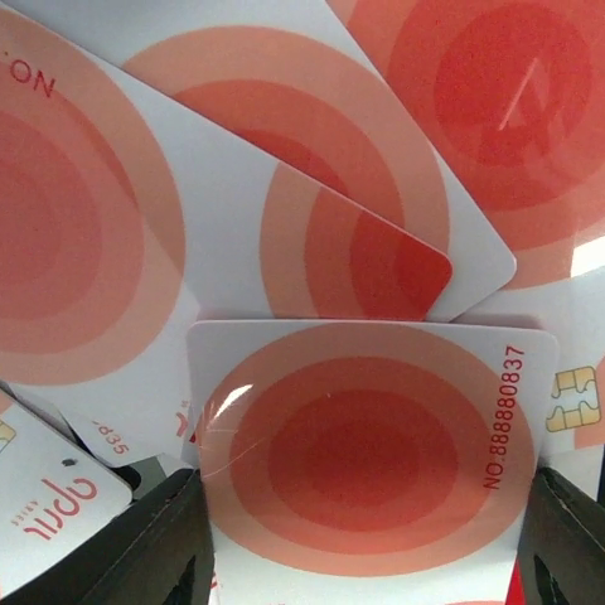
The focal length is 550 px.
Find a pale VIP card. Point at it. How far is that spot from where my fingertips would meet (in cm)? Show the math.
Where the fingertips would meet: at (368, 498), depth ≈ 9.5 cm
Pale VIP card: at (372, 429), depth ≈ 8.7 cm
Forward = object depth - fingertip depth = 8.7 - 9.5 = -0.8 cm
Right of the fingertips ≈ 0.1 cm
Down from the fingertips ≈ -1.4 cm
Distance = √(forward² + right² + down²) = √((-0.8)² + 0.1² + (-1.4)²) = 1.6 cm
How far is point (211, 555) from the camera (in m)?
0.096
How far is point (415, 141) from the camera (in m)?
0.069
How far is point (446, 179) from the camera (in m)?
0.071
